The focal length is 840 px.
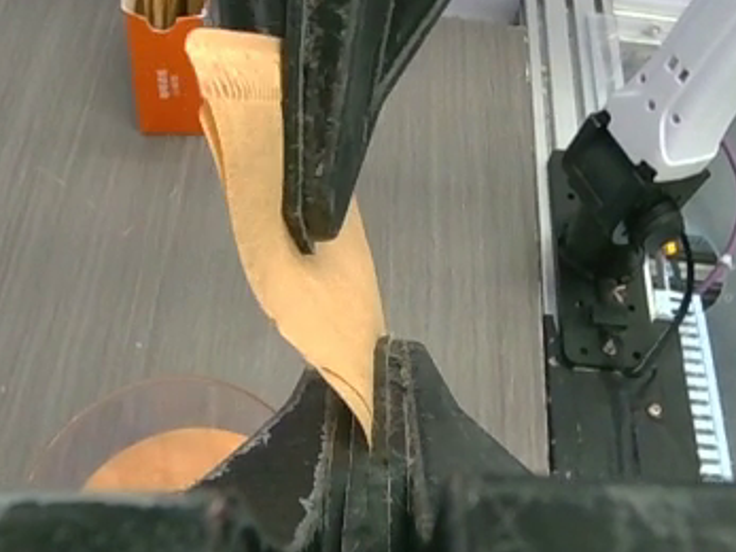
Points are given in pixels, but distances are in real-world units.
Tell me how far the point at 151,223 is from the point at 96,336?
0.327 feet

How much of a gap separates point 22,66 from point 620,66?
539 millimetres

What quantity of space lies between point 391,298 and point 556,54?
0.32m

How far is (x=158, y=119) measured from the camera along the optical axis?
667 millimetres

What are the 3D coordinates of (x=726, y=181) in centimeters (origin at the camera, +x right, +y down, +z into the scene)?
(31.3, -8.3, 71.5)

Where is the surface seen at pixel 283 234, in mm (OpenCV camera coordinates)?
(-12, -6, 116)

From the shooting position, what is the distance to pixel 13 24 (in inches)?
28.94

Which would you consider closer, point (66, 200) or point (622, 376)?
point (622, 376)

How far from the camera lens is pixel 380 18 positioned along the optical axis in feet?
0.40

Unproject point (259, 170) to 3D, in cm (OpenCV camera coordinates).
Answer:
(-1.4, -1.4, 10.9)

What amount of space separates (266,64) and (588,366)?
1.751ft

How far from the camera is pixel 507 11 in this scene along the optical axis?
0.84m

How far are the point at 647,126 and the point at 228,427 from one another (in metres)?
0.32

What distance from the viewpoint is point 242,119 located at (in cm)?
10.5

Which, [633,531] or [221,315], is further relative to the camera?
[221,315]

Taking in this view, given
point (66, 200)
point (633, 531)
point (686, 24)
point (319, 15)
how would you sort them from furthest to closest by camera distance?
point (66, 200), point (686, 24), point (319, 15), point (633, 531)

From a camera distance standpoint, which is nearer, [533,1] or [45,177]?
[45,177]

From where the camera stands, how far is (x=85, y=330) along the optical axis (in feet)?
1.94

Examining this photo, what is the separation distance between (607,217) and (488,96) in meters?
0.23

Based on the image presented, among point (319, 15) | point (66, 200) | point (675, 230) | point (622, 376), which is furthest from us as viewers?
point (66, 200)

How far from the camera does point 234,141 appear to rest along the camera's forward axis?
0.10 meters

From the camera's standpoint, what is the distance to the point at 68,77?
2.326 feet

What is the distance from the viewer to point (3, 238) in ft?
2.04
